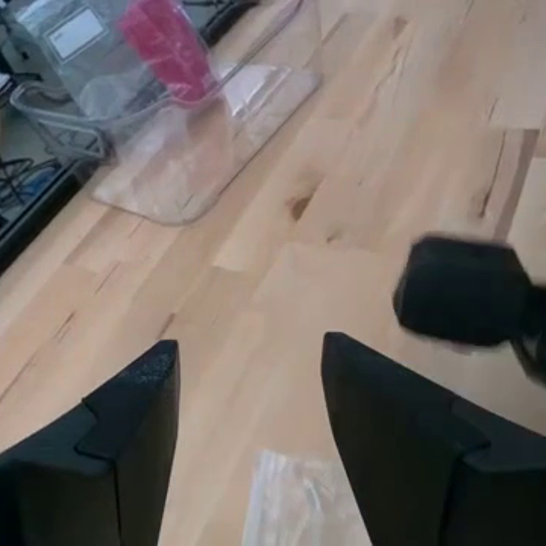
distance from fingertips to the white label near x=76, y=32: 404 mm
